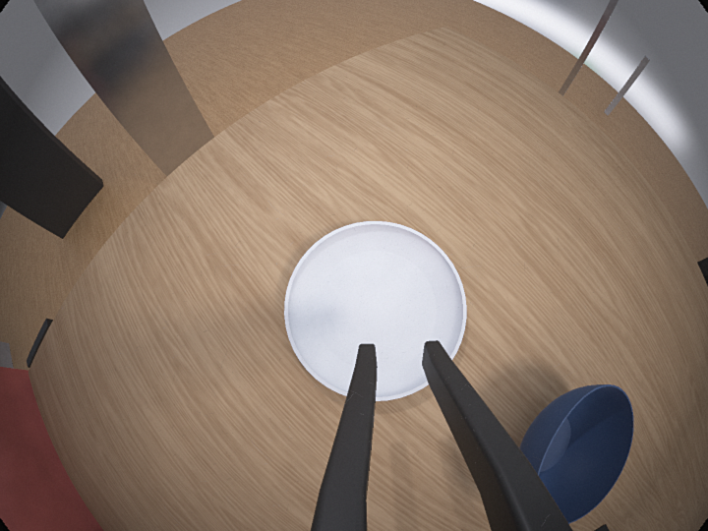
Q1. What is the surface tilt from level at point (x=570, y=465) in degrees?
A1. 46

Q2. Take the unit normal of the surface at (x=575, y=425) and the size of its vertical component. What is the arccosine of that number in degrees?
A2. 40

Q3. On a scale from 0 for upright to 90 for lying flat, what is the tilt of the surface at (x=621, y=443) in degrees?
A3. 3

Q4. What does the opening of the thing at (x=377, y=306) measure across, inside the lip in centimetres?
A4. 14

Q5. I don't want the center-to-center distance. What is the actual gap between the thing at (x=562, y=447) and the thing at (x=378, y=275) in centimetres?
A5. 9

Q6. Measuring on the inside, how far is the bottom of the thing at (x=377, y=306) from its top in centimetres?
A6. 1

